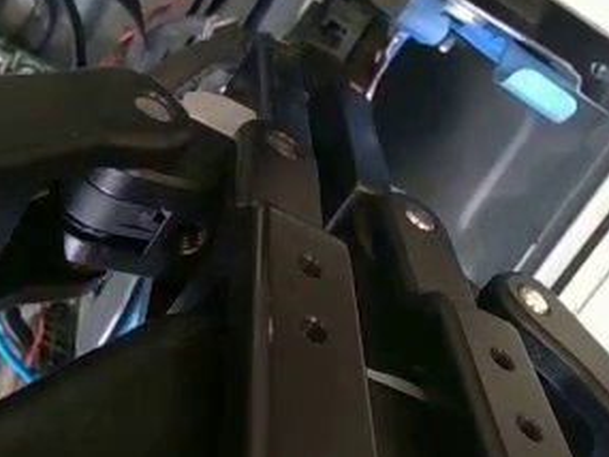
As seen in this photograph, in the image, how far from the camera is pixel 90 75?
110 mm

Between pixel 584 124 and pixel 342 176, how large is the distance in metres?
0.070

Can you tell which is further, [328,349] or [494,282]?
[494,282]

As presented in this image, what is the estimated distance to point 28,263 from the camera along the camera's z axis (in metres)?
0.105

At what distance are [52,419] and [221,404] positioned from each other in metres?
0.017

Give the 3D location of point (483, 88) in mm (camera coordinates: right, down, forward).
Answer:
(48, -38, 228)

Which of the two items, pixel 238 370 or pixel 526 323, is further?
pixel 526 323

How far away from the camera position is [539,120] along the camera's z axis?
0.198 m

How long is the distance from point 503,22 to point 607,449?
8.7cm

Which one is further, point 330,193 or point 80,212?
point 330,193

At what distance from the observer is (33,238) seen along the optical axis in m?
0.106

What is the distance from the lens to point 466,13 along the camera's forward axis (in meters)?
0.168

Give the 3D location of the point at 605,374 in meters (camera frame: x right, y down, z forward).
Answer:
(0.038, 0.019, 0.112)

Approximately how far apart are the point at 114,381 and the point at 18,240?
34 mm

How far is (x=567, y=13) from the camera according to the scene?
0.528ft

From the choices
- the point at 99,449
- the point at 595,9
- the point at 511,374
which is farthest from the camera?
the point at 595,9

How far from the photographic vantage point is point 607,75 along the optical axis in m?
0.169

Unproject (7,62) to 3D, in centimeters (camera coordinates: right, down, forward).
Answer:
(-10.1, -5.6, 27.8)

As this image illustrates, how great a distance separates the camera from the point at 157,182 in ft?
0.352

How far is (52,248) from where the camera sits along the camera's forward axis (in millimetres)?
107

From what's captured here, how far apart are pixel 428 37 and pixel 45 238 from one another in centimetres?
8.2

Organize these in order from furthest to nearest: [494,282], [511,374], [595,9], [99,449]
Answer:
[595,9] → [494,282] → [511,374] → [99,449]

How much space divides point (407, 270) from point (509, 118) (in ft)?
0.355
